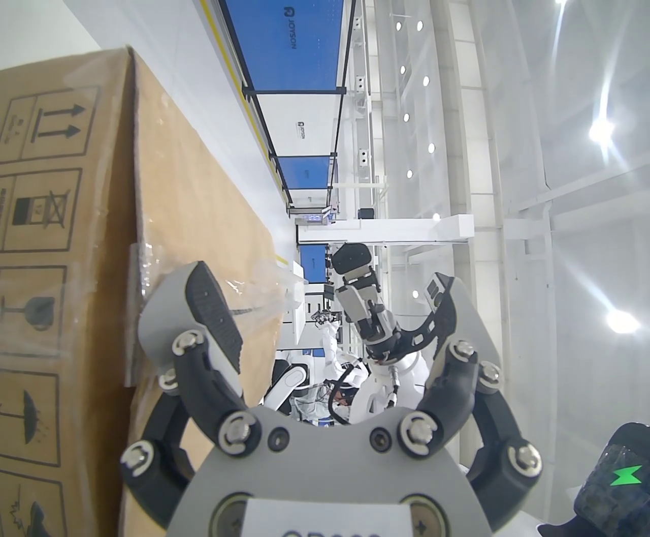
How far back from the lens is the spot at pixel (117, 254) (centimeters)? 9
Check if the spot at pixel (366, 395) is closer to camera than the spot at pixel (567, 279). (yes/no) yes
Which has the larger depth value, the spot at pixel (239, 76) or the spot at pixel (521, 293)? spot at pixel (521, 293)
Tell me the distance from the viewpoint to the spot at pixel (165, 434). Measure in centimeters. 7
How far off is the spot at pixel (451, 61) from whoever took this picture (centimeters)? 528
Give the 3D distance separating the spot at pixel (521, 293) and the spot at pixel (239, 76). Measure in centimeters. 557
